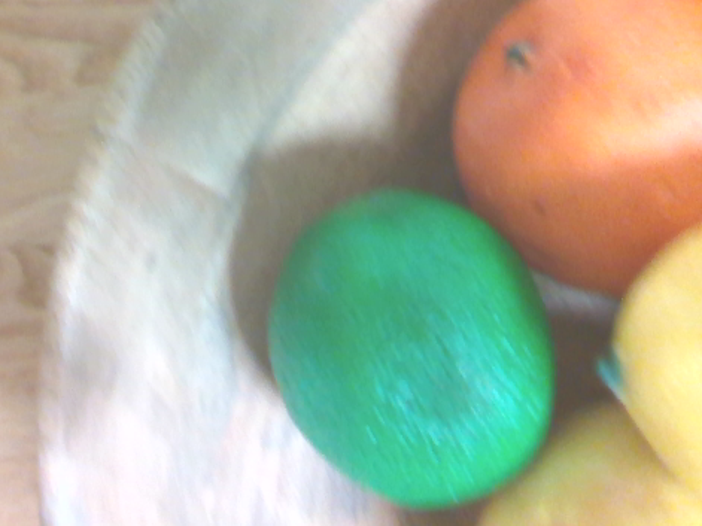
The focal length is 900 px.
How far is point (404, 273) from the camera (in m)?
0.189
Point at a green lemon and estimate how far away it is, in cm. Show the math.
Pixel: (415, 362)
Opposite edges: (285, 399), (540, 300)
Size in the image = sqrt((540 - 285)^2 + (399 - 300)^2) = 274 px
True size ≈ 6.0 cm
Distance from the camera = focal length * true size / size in the image = 900 * 6.0 / 274 = 19.7 cm
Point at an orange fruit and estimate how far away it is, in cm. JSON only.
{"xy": [589, 124], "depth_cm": 19.0}
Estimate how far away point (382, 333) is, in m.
0.186
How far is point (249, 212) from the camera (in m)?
0.220
